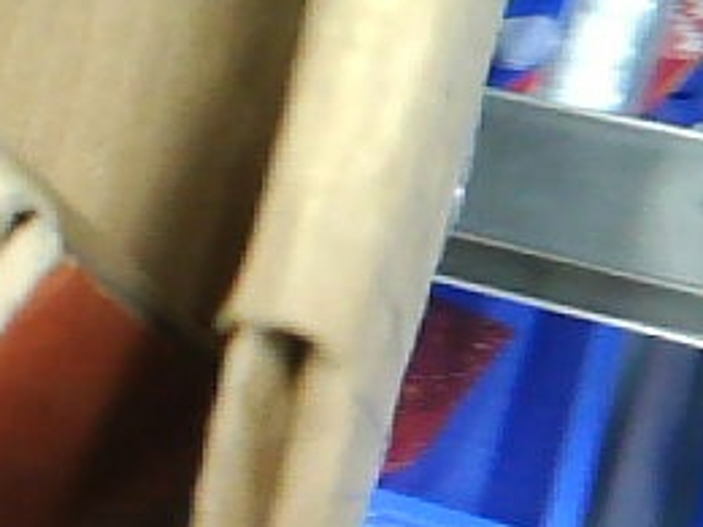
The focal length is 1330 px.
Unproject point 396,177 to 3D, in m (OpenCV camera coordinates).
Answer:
(0.003, -0.006, 0.092)

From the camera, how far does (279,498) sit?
0.085 metres

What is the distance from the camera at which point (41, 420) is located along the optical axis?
0.351ft

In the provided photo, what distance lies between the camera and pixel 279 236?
90 millimetres

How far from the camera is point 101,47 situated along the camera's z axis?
0.280m

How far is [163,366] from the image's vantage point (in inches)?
4.76

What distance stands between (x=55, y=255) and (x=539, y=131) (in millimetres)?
363

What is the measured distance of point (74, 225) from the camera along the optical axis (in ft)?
0.381

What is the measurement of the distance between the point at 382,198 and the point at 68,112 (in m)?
0.196

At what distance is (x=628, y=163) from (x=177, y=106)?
220mm

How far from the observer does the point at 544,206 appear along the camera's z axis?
1.602ft

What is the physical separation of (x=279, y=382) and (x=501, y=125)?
38.5cm

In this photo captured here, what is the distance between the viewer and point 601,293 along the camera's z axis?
1.748ft

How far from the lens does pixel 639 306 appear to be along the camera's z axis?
0.533 meters

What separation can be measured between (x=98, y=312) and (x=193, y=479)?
4.0 centimetres

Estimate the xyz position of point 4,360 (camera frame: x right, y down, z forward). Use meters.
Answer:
(-0.029, 0.008, 0.108)

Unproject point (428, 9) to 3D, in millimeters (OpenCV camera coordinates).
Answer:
(5, -17, 95)
